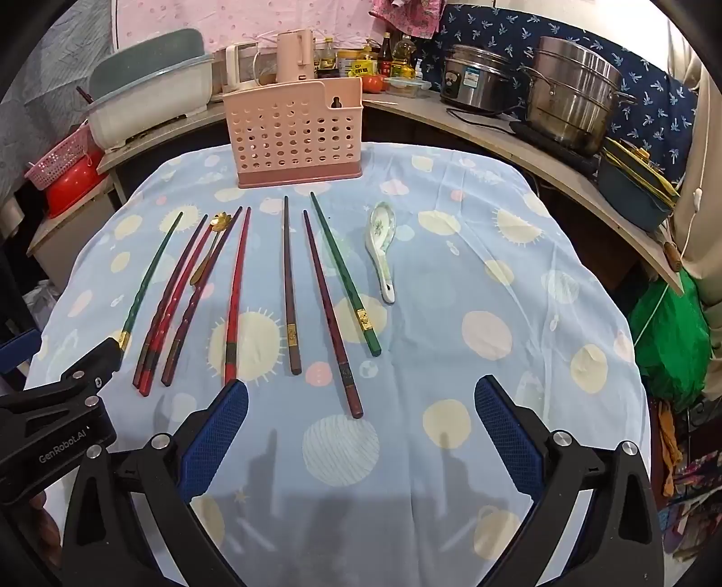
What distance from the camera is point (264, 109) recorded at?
28.0 centimetres

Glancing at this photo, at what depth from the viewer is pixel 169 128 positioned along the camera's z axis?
492 mm

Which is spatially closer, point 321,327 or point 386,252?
point 321,327

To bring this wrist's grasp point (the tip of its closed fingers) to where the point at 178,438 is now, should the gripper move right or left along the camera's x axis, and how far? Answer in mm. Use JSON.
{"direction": "left", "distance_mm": 59}

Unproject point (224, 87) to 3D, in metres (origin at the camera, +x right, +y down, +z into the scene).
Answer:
(-0.484, -0.754, 0.667)

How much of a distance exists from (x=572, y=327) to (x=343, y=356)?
0.727 feet

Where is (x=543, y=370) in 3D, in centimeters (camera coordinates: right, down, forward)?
(14.9, 5.5, 19.4)

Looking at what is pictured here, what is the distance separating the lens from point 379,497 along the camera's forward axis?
0.140m

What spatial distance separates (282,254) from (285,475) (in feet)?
0.661

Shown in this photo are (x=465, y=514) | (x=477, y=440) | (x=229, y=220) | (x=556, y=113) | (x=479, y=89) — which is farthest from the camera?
(x=479, y=89)

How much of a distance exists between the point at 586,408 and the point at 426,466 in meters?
0.153

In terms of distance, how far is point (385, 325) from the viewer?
0.729 feet

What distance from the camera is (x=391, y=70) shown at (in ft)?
2.947

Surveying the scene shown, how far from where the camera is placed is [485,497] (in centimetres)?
13.5

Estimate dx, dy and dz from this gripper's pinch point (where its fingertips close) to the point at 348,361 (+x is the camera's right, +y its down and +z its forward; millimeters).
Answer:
(-12, 5, 72)

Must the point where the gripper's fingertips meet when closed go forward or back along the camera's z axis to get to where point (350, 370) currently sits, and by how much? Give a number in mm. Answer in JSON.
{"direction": "forward", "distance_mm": 65}

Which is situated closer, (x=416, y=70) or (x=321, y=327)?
(x=321, y=327)

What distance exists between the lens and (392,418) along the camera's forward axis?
0.570ft

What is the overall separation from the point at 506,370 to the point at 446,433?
72 millimetres

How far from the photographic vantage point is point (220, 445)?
0.082m

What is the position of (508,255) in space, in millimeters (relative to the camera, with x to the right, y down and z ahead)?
(163, -54, 281)

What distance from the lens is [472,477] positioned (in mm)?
145

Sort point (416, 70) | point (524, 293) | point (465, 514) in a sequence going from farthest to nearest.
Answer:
1. point (416, 70)
2. point (524, 293)
3. point (465, 514)

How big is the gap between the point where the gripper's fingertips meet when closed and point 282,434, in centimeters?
8.0

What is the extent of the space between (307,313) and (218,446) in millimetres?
154

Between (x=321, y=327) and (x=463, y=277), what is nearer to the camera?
(x=321, y=327)

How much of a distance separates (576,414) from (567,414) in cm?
1.1
